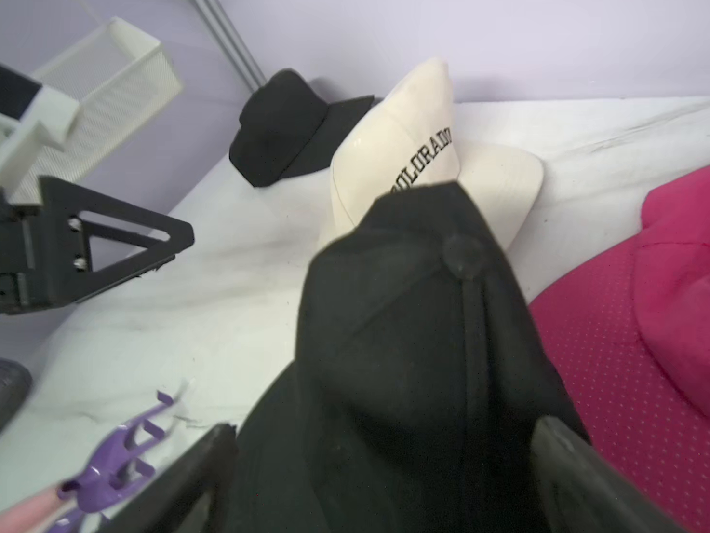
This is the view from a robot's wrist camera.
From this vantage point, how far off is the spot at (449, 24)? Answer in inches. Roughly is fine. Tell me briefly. The camera is separated from the spot at (449, 24) by 14 in.
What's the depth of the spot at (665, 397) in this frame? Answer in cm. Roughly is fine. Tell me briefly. The spot at (665, 397) lies at roughly 15 cm from the camera.
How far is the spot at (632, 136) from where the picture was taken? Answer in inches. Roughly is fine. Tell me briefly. The range from the camera to the spot at (632, 136) is 10 in.
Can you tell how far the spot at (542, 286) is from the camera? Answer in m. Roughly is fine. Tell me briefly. The spot at (542, 286) lies at roughly 0.23 m from the camera.
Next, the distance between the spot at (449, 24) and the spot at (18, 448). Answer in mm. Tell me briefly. The real-world distance between the spot at (449, 24) and the spot at (18, 448) is approximately 671 mm.
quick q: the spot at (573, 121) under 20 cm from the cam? no
